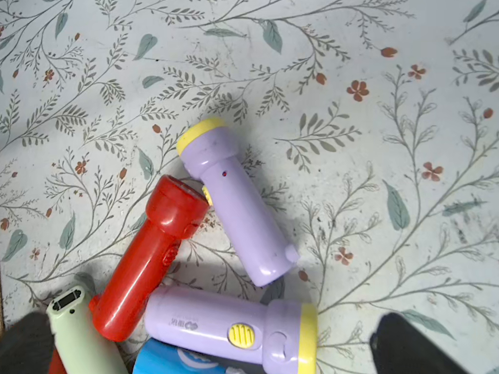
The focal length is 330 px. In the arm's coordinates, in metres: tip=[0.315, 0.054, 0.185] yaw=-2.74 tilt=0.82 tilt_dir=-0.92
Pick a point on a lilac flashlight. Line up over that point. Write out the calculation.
Lilac flashlight: at (268, 254)
Where the gripper would land: (276, 290)
Gap right in the picture ≈ -0.001 m
Gap up in the picture ≈ 0.024 m
Picture right, in the arm's axes = (cos(yaw), sin(yaw)) = (cos(-2.74), sin(-2.74)) = (-0.920, -0.391)
Picture up, in the arm's axes = (-sin(yaw), cos(yaw)) = (0.391, -0.920)
Move = gap right · picture right + gap up · picture up = -0.001 · (-0.920, -0.391) + 0.024 · (0.391, -0.920) = (0.010, -0.022) m
Target = tip + move = (0.315, 0.054) + (0.010, -0.022) = (0.325, 0.032) m
Distance to move = √(0.010² + (-0.022)²) = 0.024 m
Lined up already (within 0.02 m)? 0.024 ≥ 0.02, so no
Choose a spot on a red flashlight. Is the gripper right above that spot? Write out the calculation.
Red flashlight: at (176, 206)
Where the gripper would land: (276, 290)
Gap right in the picture ≈ -0.068 m
Gap up in the picture ≈ 0.055 m
Picture right, in the arm's axes = (cos(yaw), sin(yaw)) = (cos(-2.74), sin(-2.74)) = (-0.920, -0.391)
Picture up, in the arm's axes = (-sin(yaw), cos(yaw)) = (0.391, -0.920)
Move = gap right · picture right + gap up · picture up = -0.068 · (-0.920, -0.391) + 0.055 · (0.391, -0.920) = (0.084, -0.024) m
Target = tip + move = (0.315, 0.054) + (0.084, -0.024) = (0.399, 0.030) m
Distance to move = √(0.084² + (-0.024)²) = 0.087 m
Lined up (within 0.02 m)? 0.087 ≥ 0.02, so no
